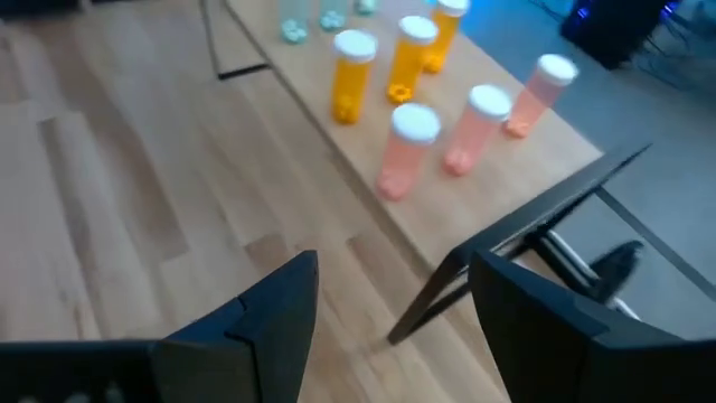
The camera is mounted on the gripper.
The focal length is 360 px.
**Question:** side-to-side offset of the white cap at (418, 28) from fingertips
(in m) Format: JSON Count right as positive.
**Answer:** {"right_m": 0.025}

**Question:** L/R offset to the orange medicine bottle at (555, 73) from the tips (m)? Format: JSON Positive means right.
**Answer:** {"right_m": 0.118}

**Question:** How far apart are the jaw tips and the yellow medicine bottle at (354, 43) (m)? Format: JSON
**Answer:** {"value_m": 0.166}

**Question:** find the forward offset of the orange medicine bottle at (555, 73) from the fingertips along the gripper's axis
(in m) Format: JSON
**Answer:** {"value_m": 0.164}

